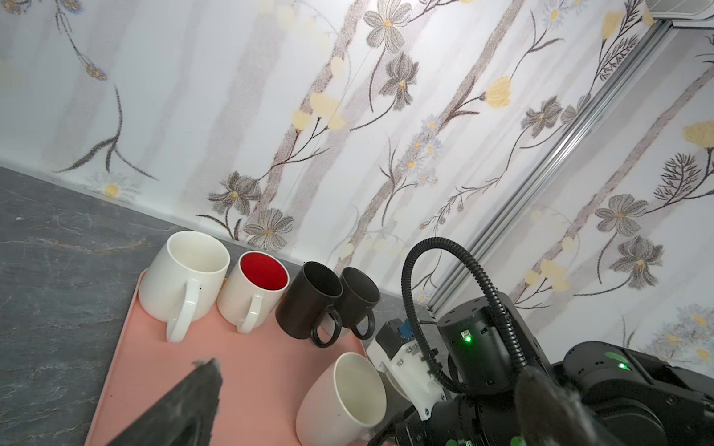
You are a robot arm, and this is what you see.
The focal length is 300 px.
Report the depth value at point (594, 176).
A. 0.454 metres
B. 0.747 metres
-> B. 0.747 metres
Can you tell how far point (699, 312) is from the camera?
A. 0.200 metres
B. 0.329 metres
C. 0.540 metres
D. 0.122 metres
-> C. 0.540 metres
For my depth test, please say which of point (192, 22) and point (524, 228) is the farther object.
A. point (192, 22)
B. point (524, 228)
-> B. point (524, 228)
For this image, determine the depth of point (648, 132).
A. 0.252 metres
B. 0.153 metres
C. 0.683 metres
D. 0.415 metres
-> C. 0.683 metres
